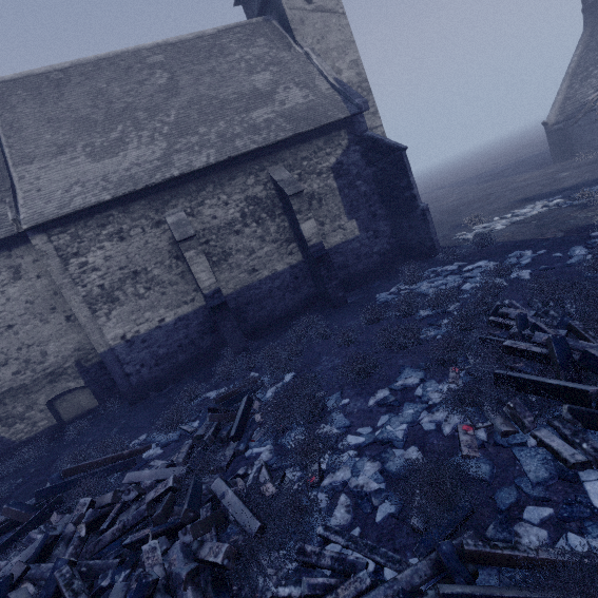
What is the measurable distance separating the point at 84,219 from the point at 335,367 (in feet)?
32.2

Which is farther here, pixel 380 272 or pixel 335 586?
pixel 380 272

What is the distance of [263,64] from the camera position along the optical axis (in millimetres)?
14881

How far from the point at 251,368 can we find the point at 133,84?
12.5m

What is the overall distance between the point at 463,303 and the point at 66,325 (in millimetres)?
13207

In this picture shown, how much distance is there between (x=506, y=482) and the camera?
13.6 feet

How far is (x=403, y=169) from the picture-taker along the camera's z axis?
45.3 ft

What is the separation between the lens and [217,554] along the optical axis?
4293mm

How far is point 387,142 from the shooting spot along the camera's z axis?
44.9ft

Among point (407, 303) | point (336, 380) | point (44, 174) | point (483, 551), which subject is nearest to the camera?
point (483, 551)

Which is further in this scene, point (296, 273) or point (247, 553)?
point (296, 273)

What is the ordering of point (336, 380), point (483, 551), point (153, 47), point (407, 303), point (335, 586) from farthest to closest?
point (153, 47), point (407, 303), point (336, 380), point (335, 586), point (483, 551)

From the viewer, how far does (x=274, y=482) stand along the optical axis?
220 inches

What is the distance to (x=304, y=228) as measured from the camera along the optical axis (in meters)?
12.9

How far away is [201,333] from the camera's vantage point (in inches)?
521

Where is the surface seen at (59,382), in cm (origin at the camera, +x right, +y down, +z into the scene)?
(-865, 300, 1263)

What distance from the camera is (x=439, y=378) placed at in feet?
21.2

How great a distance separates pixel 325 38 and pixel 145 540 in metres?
19.6

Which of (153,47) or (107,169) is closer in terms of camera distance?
(107,169)

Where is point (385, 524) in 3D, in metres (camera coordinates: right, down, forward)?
(1.11, 2.86, 4.32)

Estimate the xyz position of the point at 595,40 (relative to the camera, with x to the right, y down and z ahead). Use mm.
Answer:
(21488, -18715, 23220)

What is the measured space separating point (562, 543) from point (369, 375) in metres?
4.50

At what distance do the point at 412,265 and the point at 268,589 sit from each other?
1163 cm
